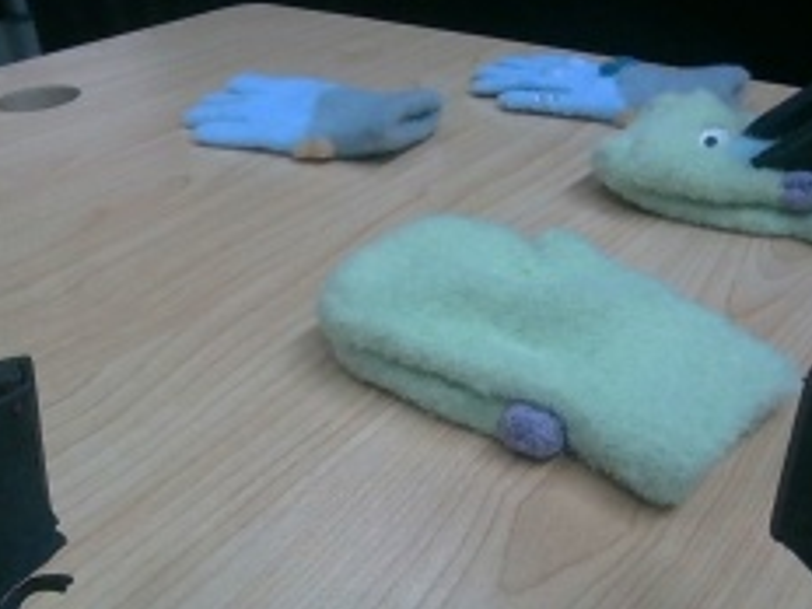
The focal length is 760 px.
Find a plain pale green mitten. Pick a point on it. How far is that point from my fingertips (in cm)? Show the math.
Where the fingertips would meet: at (404, 415), depth ≈ 11.4 cm
Plain pale green mitten: at (526, 337), depth ≈ 19.3 cm
Forward = object depth − fingertip depth = 19.3 − 11.4 = 7.9 cm
Right of the fingertips ≈ 3.8 cm
Down from the fingertips ≈ -1.4 cm
Total distance = √(forward² + right² + down²) = √(7.9² + 3.8² + (-1.4)²) = 8.9 cm
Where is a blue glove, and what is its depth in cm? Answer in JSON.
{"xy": [299, 117], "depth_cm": 36.4}
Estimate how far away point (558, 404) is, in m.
0.178
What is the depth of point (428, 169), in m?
0.331
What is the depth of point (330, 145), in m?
0.336
